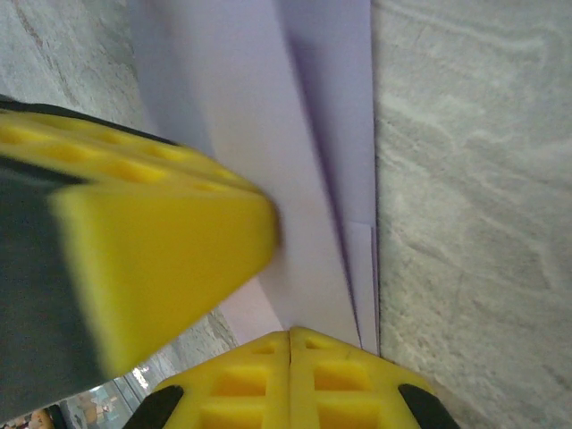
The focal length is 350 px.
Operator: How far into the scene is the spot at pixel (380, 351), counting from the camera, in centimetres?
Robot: Approximately 7.5 centimetres.
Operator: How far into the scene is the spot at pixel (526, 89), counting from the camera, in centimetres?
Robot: Approximately 4.7 centimetres.
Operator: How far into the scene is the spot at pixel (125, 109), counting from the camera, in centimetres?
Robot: Approximately 13.8 centimetres.
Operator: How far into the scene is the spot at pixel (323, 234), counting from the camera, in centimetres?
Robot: Approximately 7.5 centimetres.
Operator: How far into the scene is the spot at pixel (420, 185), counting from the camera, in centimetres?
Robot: Approximately 6.0 centimetres.
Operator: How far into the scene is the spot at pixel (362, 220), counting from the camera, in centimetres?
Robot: Approximately 6.9 centimetres.
